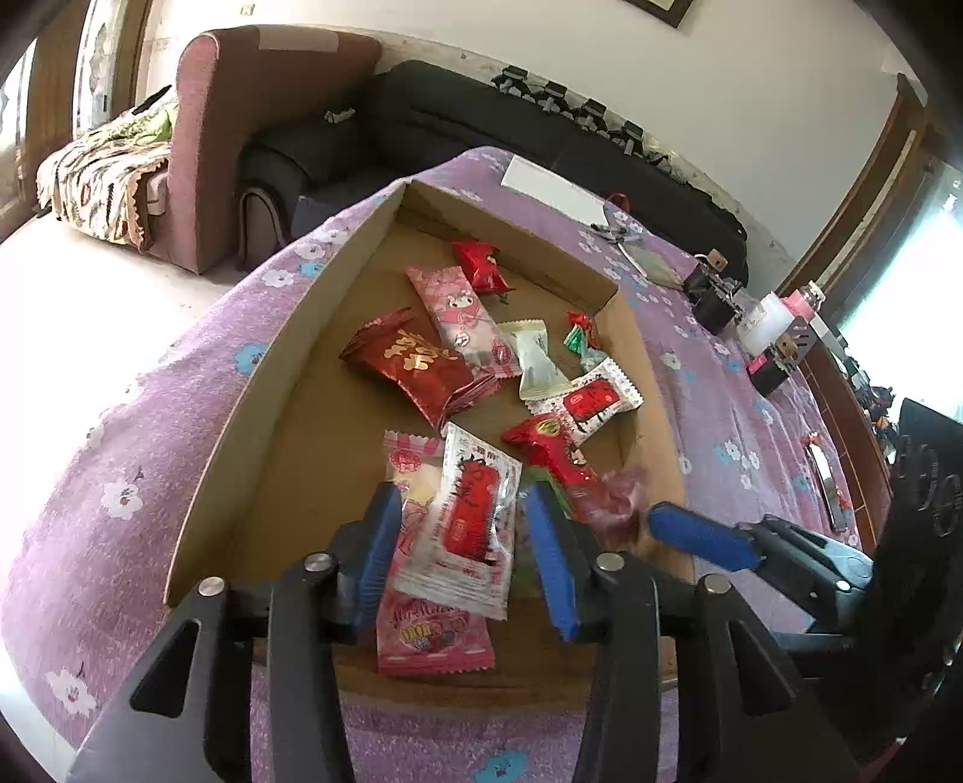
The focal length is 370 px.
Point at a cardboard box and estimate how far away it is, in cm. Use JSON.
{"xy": [295, 466], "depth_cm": 13.8}
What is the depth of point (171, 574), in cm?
6.8
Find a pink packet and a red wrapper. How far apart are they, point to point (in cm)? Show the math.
Pink packet: pixel (456, 308), depth ≈ 20.7 cm
Red wrapper: pixel (396, 346), depth ≈ 17.2 cm
Offset across the image ≈ 3.8 cm
Depth offset = 20.7 - 17.2 = 3.5 cm
Straight-line distance = √(offset across the image² + depth offset²) = √(3.8² + 3.5²) = 5.2 cm
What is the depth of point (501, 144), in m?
1.221
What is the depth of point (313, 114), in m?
1.024
